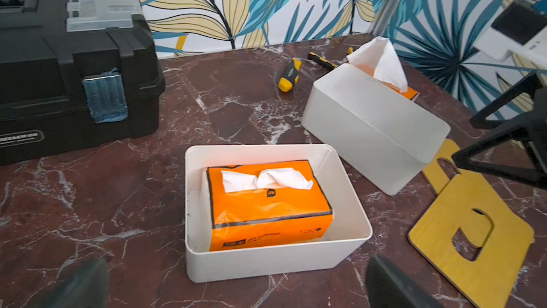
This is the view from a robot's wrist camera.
toward the orange pack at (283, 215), the camera-relative depth direction for the white plastic tissue box at (342, 119): closer
Direction to move the gripper sideways, toward the orange pack: right.
The way the orange pack must go, vertically in the frame, to land at the white plastic tissue box at (342, 119) is up.
